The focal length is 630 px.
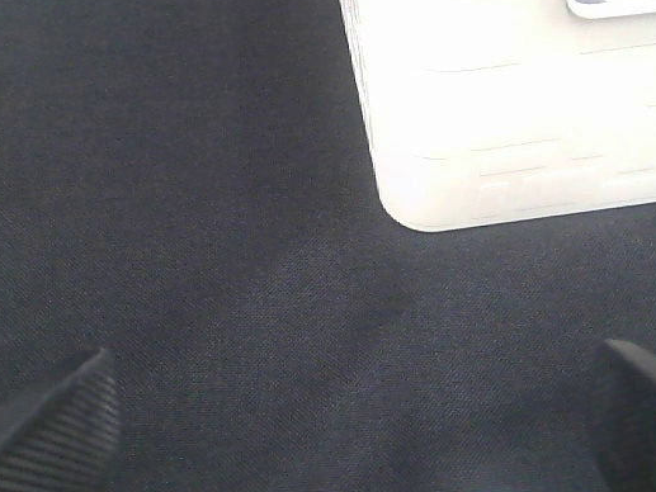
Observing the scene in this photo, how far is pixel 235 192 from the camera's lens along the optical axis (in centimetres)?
42.0

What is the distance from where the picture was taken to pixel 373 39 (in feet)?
0.873

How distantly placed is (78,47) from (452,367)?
1.264 ft

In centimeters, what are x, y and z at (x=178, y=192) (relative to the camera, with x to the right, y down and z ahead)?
(-9.9, -3.6, 42.3)

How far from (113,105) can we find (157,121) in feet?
0.126

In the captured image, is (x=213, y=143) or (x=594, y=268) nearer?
(x=594, y=268)

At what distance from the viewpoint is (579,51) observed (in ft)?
0.825

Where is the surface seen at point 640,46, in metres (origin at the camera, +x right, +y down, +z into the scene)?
(0.126, -0.081, 0.252)

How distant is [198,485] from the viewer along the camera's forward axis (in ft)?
1.046

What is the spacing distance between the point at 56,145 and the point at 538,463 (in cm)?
37.0

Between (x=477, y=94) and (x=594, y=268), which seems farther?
(x=594, y=268)

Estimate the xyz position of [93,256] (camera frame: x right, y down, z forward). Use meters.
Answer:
(-0.144, 0.006, 0.399)

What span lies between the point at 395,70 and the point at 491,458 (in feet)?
0.629

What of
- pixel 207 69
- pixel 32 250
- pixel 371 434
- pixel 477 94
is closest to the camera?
pixel 477 94

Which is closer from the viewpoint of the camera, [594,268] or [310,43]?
[594,268]

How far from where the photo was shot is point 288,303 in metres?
0.371

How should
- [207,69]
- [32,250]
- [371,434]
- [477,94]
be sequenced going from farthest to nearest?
1. [207,69]
2. [32,250]
3. [371,434]
4. [477,94]

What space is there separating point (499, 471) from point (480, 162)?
0.151 meters

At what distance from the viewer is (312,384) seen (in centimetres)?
34.2

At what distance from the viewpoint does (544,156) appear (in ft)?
1.042

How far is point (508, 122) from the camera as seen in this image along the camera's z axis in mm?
289

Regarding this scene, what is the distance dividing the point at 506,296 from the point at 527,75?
14.1 centimetres

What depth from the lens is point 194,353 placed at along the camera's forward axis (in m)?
0.358
